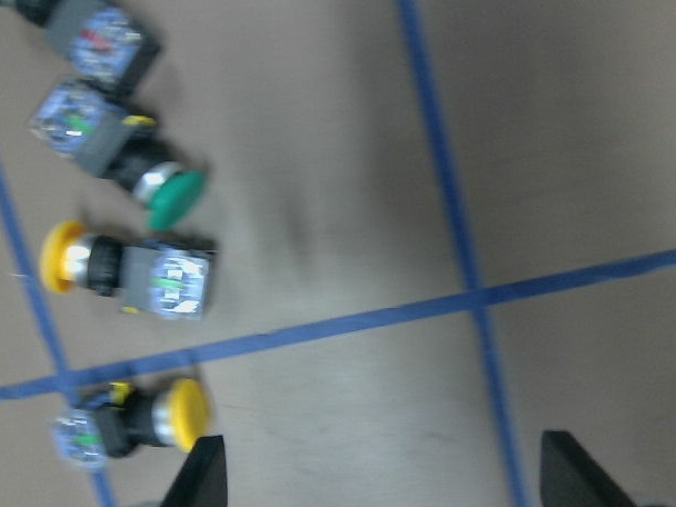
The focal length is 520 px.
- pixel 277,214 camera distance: 11.0 inches
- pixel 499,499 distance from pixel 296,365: 5.7 inches
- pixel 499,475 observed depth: 11.8 inches
